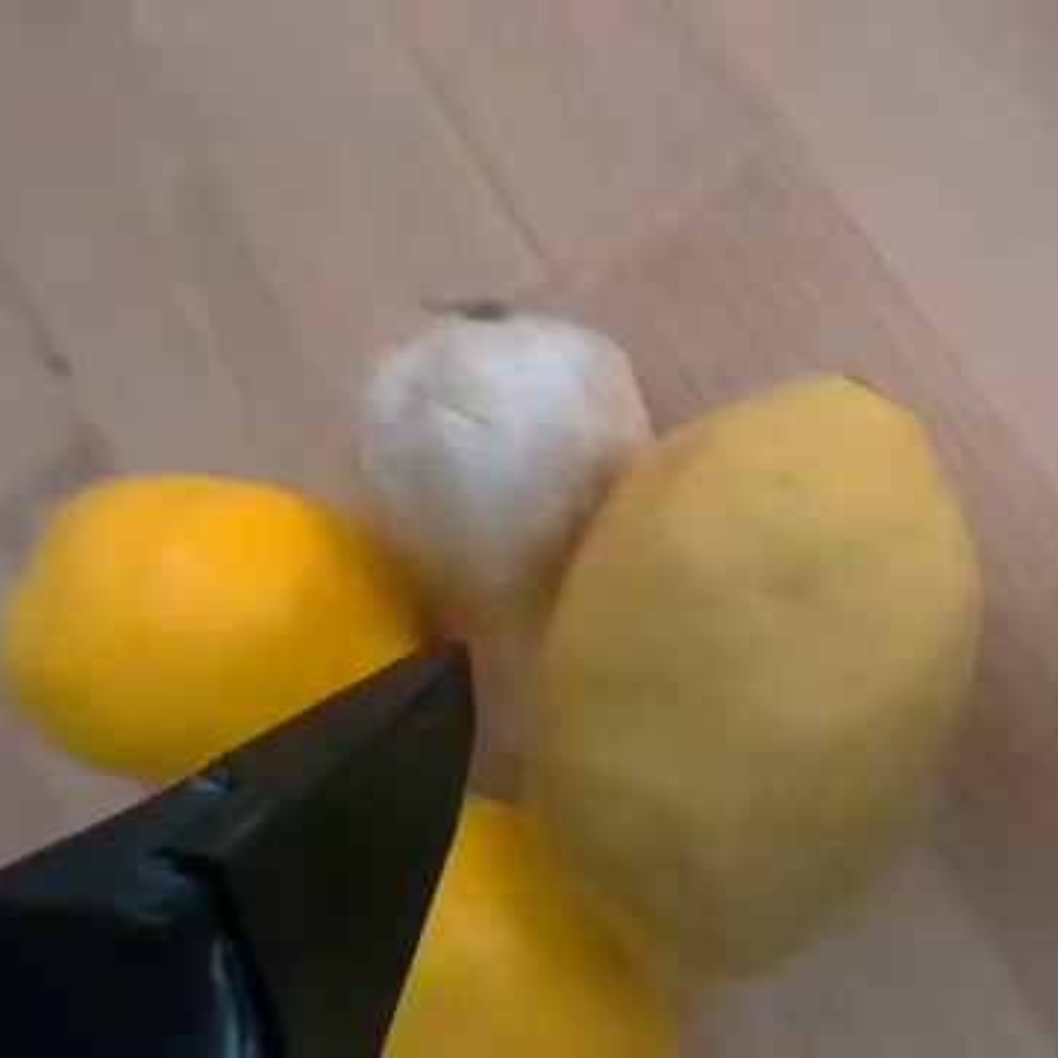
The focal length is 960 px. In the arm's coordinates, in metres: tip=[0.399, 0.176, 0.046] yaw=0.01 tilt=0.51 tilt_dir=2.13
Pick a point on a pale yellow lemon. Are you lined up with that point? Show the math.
Pale yellow lemon: pixel (753, 662)
Spot straight below the gripper: (767, 693)
Error right in the image ≈ -0.001 m
Error up in the image ≈ 0.004 m
Image right, in the arm's axes = (cos(yaw), sin(yaw)) = (cos(0.01), sin(0.01)) = (1.000, 0.010)
Image up, in the arm's axes = (-sin(yaw), cos(yaw)) = (-0.010, 1.000)
Move = error right · image right + error up · image up = -0.001 · (1.000, 0.010) + 0.004 · (-0.010, 1.000) = (-0.001, 0.004) m
New position = tip + move = (0.399, 0.176) + (-0.001, 0.004) = (0.398, 0.180) m
Distance to move = √((-0.001)² + 0.004²) = 0.004 m
Lined up (within 0.02 m)? 0.004 < 0.02, so yes
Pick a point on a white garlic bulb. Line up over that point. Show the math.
White garlic bulb: pixel (498, 442)
Spot straight below the gripper: (767, 693)
Error right in the image ≈ -0.037 m
Error up in the image ≈ 0.031 m
Image right, in the arm's axes = (cos(yaw), sin(yaw)) = (cos(0.01), sin(0.01)) = (1.000, 0.010)
Image up, in the arm's axes = (-sin(yaw), cos(yaw)) = (-0.010, 1.000)
Move = error right · image right + error up · image up = -0.037 · (1.000, 0.010) + 0.031 · (-0.010, 1.000) = (-0.037, 0.031) m
New position = tip + move = (0.399, 0.176) + (-0.037, 0.031) = (0.362, 0.207) m
Distance to move = √((-0.037)² + 0.031²) = 0.048 m
Lined up before the move (within 0.02 m)? 0.048 ≥ 0.02, so no
